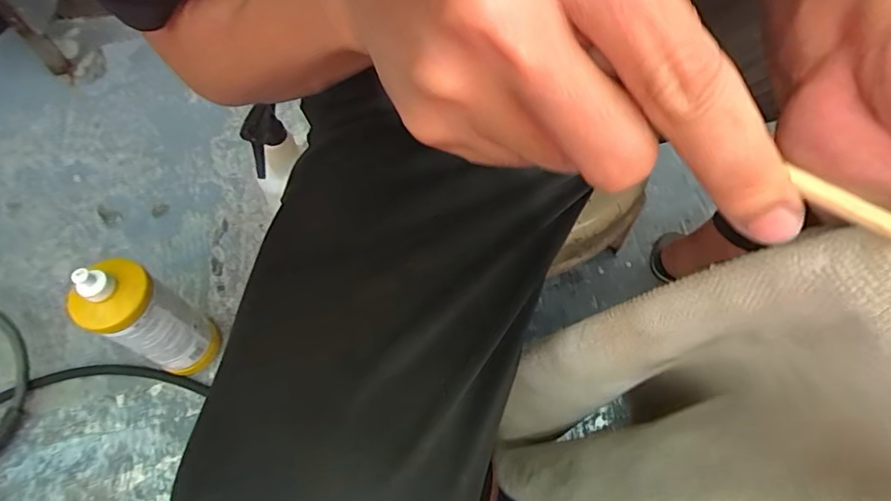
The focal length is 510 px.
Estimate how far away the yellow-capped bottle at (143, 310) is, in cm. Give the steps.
Opposite edges: (71, 275), (220, 350)
Real span ~ 20.5 cm
Apparent span = sqrt((220 - 71)**2 + (350 - 275)**2) = 167 px
Distance from the camera = focal length * real span / apparent span = 510 * 20.5 / 167 = 62.6 cm
